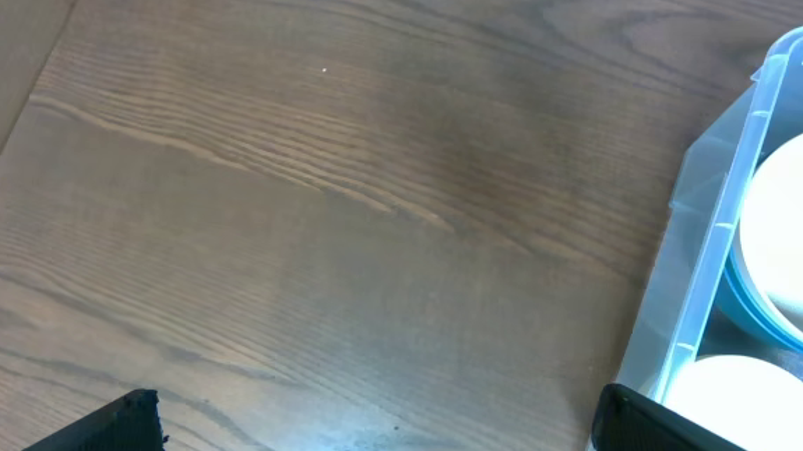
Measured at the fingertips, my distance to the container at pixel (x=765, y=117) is thirty-two centimetres.
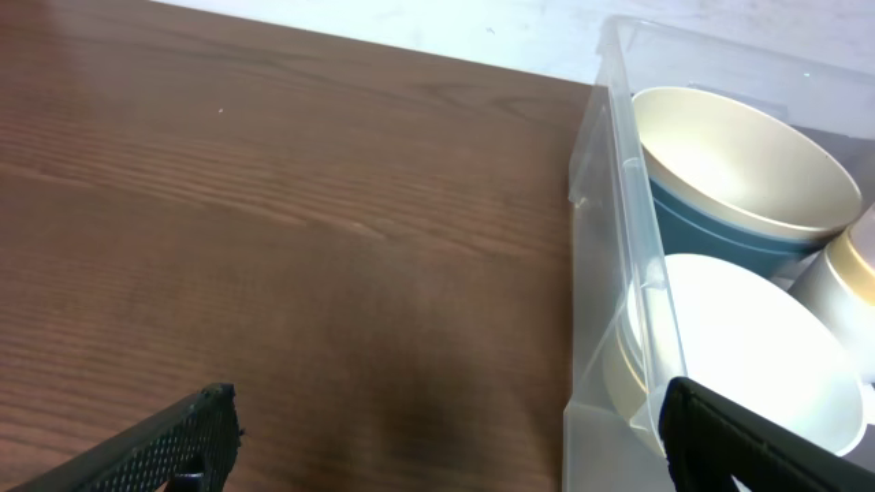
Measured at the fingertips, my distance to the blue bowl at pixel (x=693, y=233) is twenty-six centimetres.
